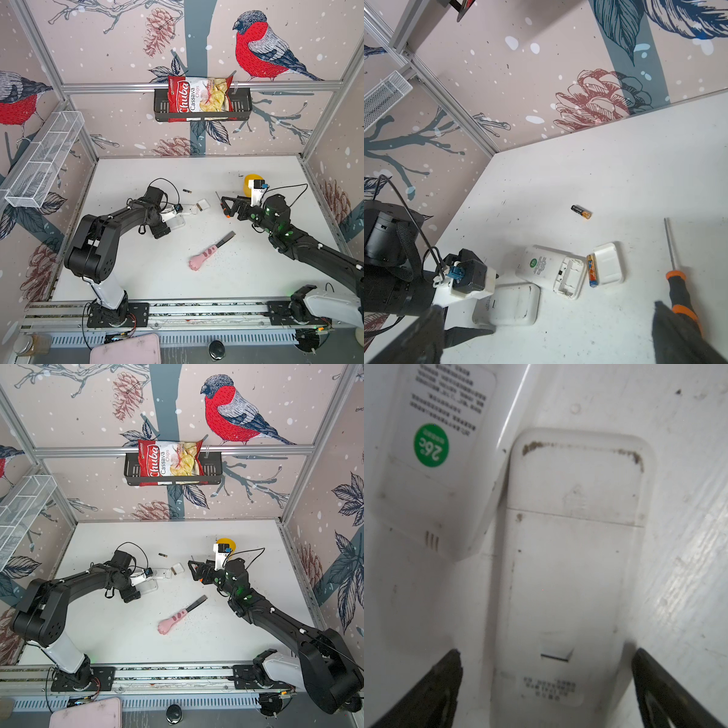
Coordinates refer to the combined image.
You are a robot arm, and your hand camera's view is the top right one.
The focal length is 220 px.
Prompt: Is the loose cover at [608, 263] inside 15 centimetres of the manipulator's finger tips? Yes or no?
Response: no

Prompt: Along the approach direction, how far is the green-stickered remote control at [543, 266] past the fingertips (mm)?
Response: 198 millimetres

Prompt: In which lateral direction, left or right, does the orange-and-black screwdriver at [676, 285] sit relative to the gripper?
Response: right

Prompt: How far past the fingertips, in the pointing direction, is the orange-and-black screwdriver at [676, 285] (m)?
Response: 0.102 metres

